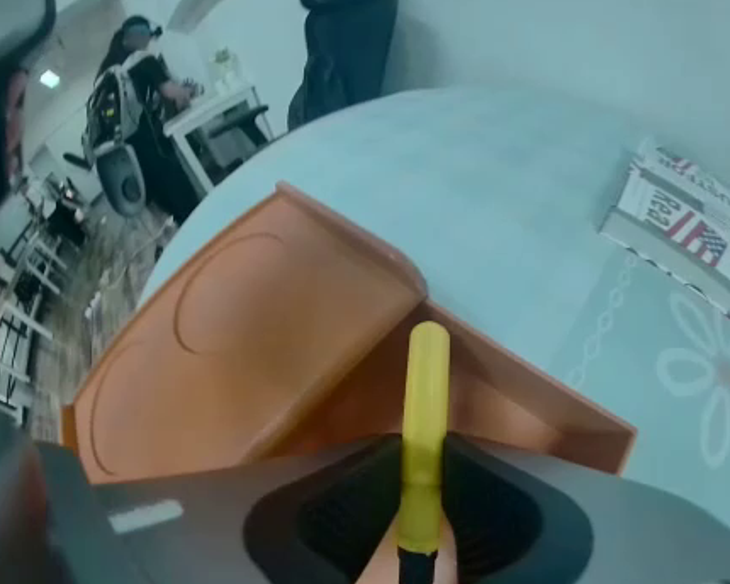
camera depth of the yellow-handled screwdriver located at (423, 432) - 9 cm
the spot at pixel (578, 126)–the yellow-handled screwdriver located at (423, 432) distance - 53 cm
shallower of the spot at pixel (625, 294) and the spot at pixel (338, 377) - The spot at pixel (338, 377)
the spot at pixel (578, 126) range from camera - 31 cm
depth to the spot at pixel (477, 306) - 17 cm
